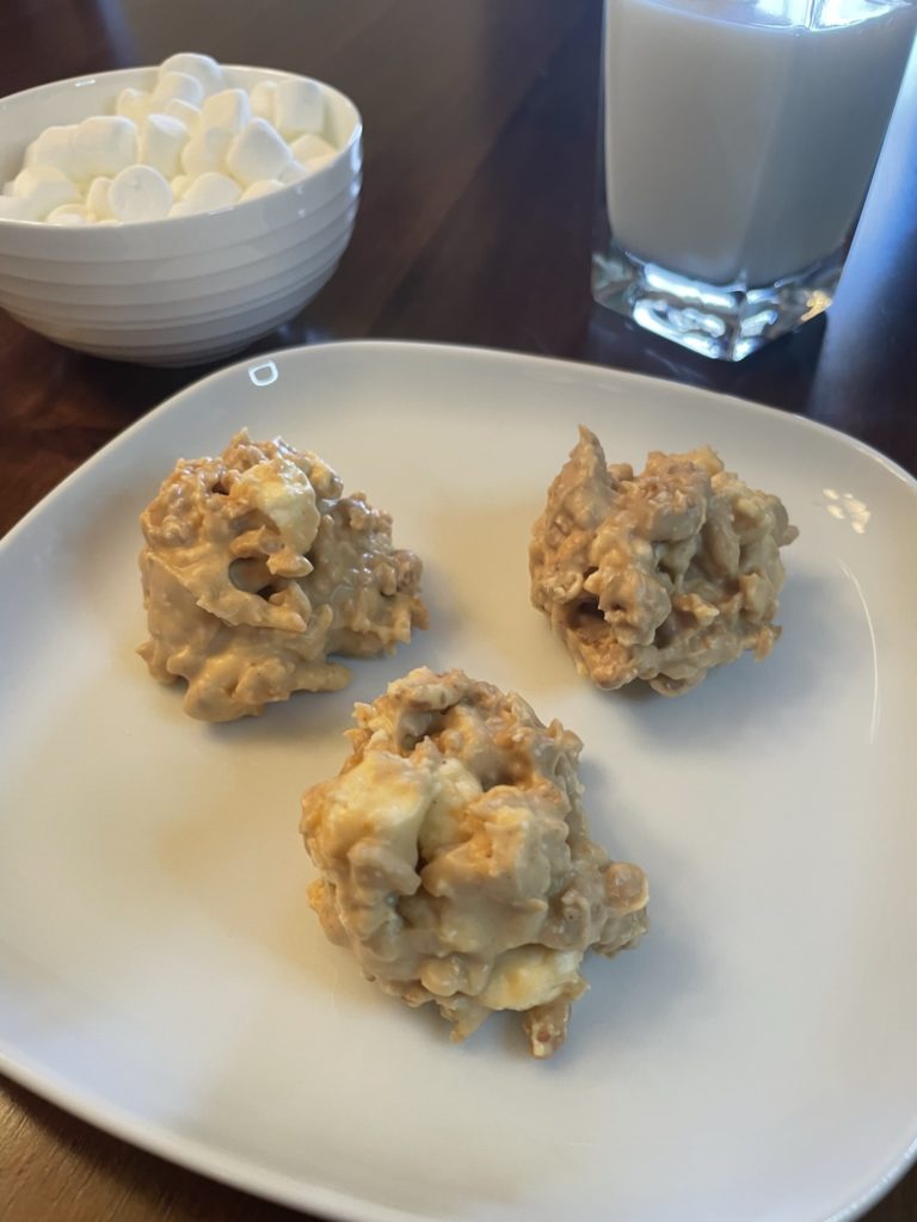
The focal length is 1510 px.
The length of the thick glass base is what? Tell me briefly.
It's 65 mm long.

